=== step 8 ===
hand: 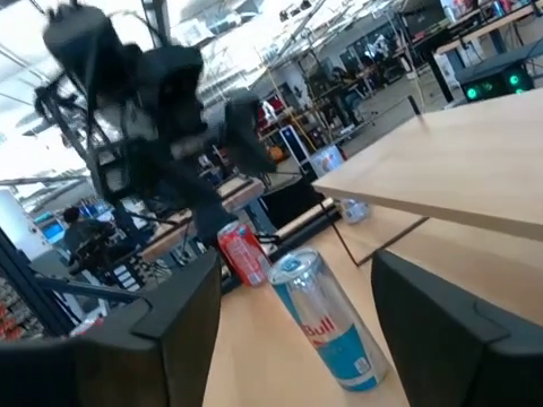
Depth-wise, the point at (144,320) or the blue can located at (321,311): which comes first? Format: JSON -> {"value": "point at (144,320)"}
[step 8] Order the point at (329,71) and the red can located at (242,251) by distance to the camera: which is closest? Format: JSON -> {"value": "red can located at (242,251)"}
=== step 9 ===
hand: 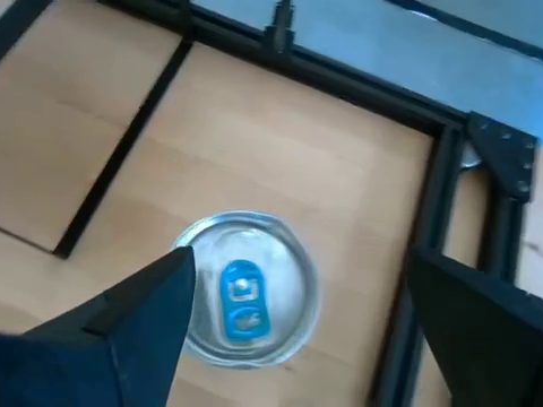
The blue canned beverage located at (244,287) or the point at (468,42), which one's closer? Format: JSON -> {"value": "blue canned beverage located at (244,287)"}
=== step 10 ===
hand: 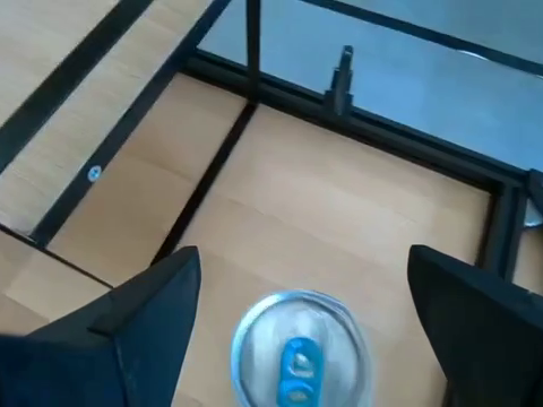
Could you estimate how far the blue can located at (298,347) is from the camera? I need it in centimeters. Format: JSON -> {"value_cm": 13.9}
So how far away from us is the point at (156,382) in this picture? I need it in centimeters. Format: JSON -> {"value_cm": 7.8}
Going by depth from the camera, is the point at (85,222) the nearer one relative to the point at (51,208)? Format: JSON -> {"value": false}
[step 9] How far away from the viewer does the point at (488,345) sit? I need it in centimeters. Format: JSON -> {"value_cm": 7.2}
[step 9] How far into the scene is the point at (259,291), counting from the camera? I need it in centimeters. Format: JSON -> {"value_cm": 25.3}
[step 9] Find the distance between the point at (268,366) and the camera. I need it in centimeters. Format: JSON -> {"value_cm": 23.8}
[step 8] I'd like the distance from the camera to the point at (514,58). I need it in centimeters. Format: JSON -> {"value_cm": 322.3}
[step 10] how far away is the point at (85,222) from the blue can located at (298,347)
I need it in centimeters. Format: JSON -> {"value_cm": 22.7}
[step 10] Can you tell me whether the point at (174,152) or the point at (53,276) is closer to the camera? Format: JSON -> {"value": "point at (53,276)"}
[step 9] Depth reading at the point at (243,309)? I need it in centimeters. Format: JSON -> {"value_cm": 24.7}
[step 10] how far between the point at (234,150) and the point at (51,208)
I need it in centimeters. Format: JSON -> {"value_cm": 19.9}
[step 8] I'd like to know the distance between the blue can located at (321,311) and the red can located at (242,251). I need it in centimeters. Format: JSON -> {"value_cm": 39.3}
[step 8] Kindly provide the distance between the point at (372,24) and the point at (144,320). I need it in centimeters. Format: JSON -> {"value_cm": 515.6}
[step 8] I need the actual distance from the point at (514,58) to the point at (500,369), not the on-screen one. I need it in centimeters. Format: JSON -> {"value_cm": 401.6}
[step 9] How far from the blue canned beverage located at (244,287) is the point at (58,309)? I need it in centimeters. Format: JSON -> {"value_cm": 12.0}
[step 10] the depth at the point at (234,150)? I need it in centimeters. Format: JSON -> {"value_cm": 32.8}
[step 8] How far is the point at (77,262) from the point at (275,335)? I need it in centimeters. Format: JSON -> {"value_cm": 200.2}
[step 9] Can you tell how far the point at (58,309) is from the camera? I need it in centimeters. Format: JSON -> {"value_cm": 23.3}
